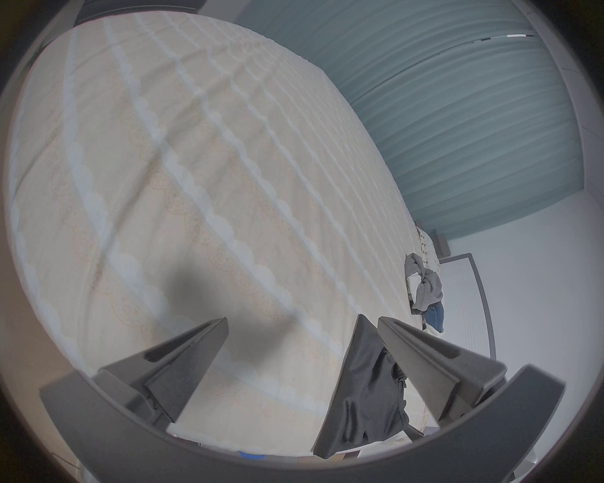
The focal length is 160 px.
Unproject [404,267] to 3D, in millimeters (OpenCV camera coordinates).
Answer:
(382, 94, 543)

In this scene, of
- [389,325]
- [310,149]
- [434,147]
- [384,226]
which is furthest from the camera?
[434,147]

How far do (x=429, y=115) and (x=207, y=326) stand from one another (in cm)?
170.0

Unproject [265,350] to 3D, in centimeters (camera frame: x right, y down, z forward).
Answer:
(-3.1, 9.4, 12.4)

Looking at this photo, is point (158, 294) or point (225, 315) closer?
point (158, 294)

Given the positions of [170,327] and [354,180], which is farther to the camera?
[354,180]

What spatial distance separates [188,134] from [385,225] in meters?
0.53

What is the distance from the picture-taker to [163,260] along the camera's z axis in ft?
0.30

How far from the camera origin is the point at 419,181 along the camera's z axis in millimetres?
1258

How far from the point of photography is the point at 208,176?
13.0 cm

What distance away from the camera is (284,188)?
197 mm

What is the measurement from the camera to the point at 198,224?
116mm

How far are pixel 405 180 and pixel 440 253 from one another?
820mm

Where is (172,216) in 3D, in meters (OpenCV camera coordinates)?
(-0.096, -0.019, 0.102)

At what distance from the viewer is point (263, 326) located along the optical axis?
0.13 meters

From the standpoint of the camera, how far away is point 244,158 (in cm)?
16.4

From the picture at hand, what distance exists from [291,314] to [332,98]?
2.763ft

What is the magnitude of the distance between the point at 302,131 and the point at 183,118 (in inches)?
8.37

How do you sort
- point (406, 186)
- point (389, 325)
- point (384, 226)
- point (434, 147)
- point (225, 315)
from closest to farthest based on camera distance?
1. point (389, 325)
2. point (225, 315)
3. point (384, 226)
4. point (434, 147)
5. point (406, 186)

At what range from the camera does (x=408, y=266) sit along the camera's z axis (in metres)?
0.55

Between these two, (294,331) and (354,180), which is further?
(354,180)

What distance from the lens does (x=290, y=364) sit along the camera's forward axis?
0.14m

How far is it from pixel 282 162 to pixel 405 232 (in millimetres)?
804
